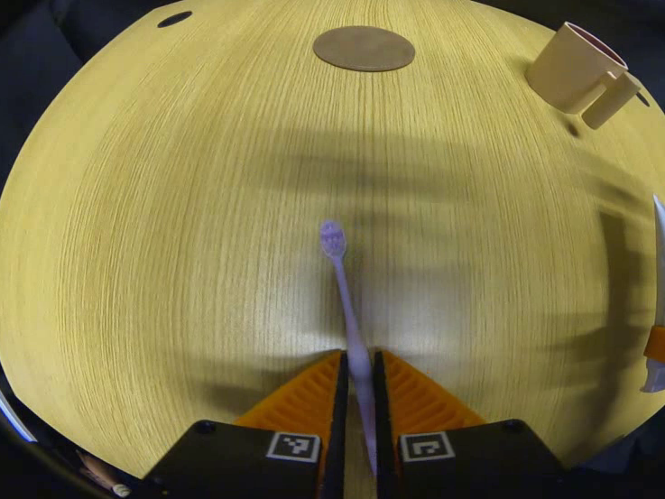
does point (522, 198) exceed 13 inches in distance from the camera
No
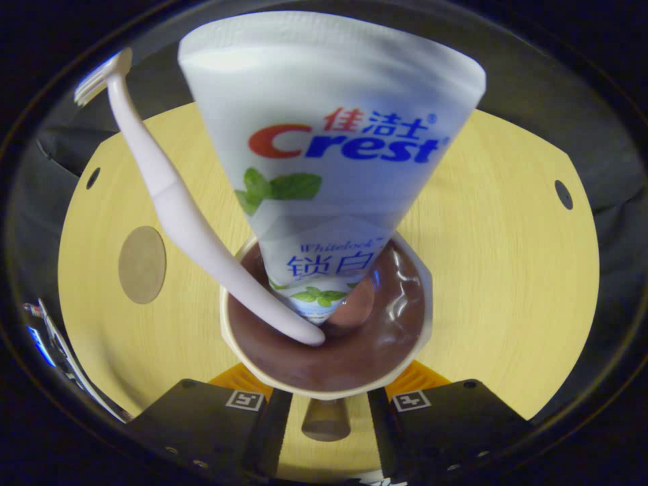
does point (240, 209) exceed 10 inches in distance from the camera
No
